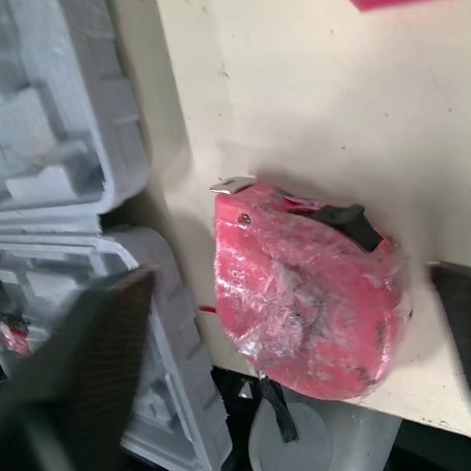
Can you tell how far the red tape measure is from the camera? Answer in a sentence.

The camera is separated from the red tape measure by 4.0 inches.

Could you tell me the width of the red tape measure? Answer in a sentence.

The red tape measure is approximately 2.1 inches in width.

